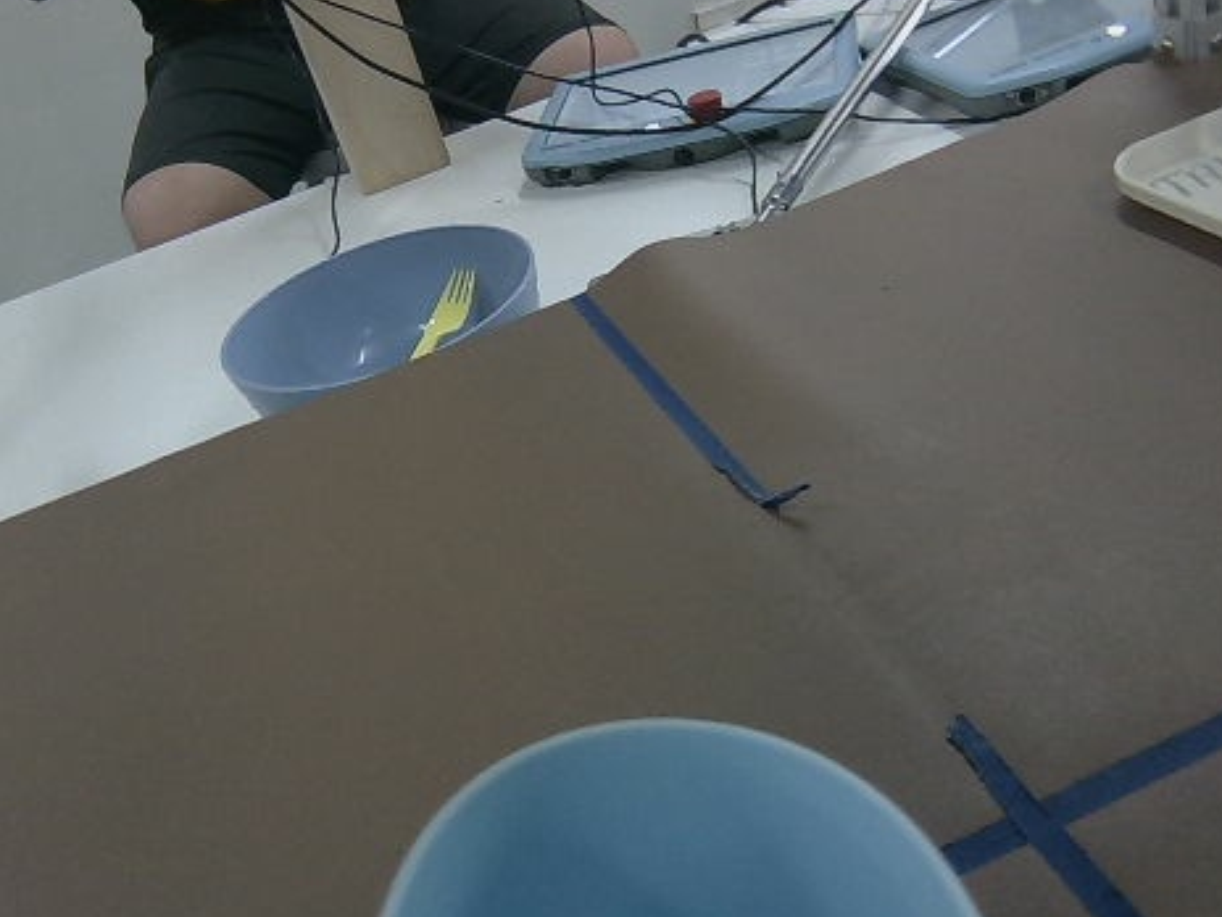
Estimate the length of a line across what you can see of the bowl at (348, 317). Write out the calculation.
True size: about 19.5 cm
Edges: (223, 368), (527, 247)
Size in pixels = sqrt((527 - 223)^2 + (368 - 247)^2) = 327 px
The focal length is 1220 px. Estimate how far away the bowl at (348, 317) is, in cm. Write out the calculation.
Depth = focal length * true size / size in pixels = 1220 * 19.5 / 327 = 72.8 cm
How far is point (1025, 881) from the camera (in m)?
0.312
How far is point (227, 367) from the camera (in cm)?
70.5
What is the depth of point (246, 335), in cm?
74.7
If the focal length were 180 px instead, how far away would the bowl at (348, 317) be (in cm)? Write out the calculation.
Depth = focal length * true size / size in pixels = 180 * 19.5 / 327 = 10.7 cm
